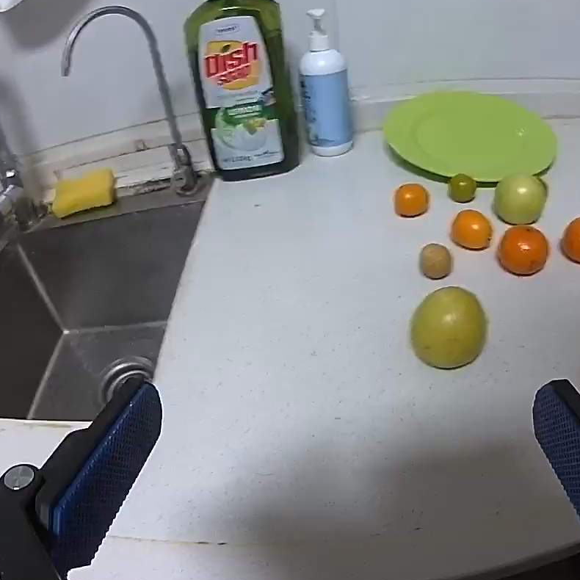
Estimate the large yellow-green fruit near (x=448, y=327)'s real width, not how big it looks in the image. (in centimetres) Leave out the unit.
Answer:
4.7
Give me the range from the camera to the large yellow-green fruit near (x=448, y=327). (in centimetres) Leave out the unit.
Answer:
26.1
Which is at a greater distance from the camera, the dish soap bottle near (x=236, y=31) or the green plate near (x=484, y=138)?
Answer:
green plate
